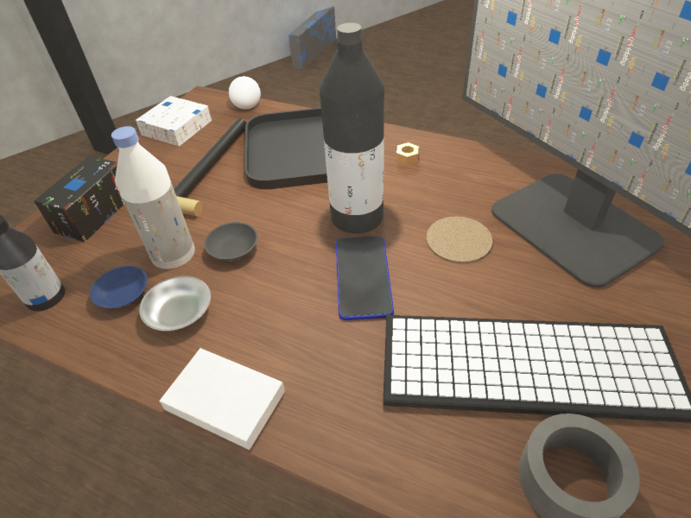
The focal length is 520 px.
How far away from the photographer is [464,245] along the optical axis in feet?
2.625

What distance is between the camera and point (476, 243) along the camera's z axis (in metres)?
0.801

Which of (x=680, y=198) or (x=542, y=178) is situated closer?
(x=680, y=198)

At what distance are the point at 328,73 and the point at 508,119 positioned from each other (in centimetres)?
33.0

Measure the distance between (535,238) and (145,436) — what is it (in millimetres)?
1371

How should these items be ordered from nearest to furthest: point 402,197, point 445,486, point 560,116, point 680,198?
point 445,486 → point 680,198 → point 560,116 → point 402,197

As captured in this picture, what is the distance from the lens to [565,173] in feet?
3.008

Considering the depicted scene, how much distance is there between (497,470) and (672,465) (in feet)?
0.618

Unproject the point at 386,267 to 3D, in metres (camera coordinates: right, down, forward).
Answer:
(0.061, 0.012, 0.771)

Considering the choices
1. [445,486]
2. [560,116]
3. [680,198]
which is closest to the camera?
[445,486]

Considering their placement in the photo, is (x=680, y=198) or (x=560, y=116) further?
(x=560, y=116)

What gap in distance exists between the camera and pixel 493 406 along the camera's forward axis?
603mm

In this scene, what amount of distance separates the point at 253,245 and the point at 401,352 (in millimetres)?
291

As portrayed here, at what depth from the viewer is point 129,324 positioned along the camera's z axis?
730 millimetres

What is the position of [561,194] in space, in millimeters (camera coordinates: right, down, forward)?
(360, -108, 863)

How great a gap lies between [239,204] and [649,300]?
0.652m

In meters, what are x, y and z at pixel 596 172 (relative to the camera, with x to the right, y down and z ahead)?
(0.357, -0.123, 0.735)

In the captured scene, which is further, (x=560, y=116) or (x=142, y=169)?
(x=560, y=116)

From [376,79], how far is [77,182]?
1.711 feet

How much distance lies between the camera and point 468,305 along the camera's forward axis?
72.4 centimetres

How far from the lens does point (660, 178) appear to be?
65.5 cm

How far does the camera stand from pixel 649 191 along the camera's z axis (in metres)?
0.675

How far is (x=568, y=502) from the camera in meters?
0.493
